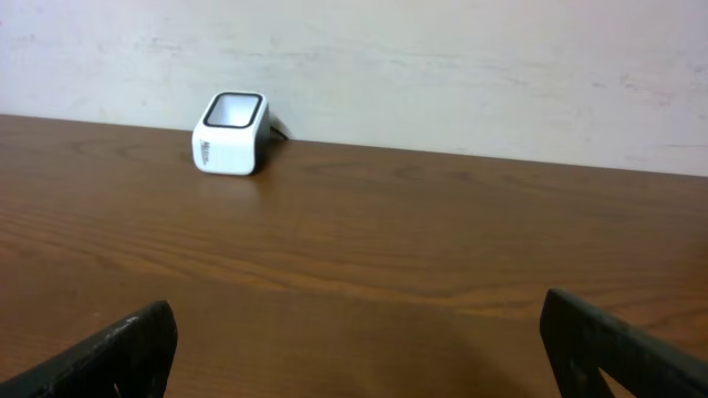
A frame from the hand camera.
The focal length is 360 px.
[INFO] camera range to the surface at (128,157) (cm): 54.6
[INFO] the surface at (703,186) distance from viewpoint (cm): 53.6
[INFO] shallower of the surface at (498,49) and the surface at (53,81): surface at (498,49)
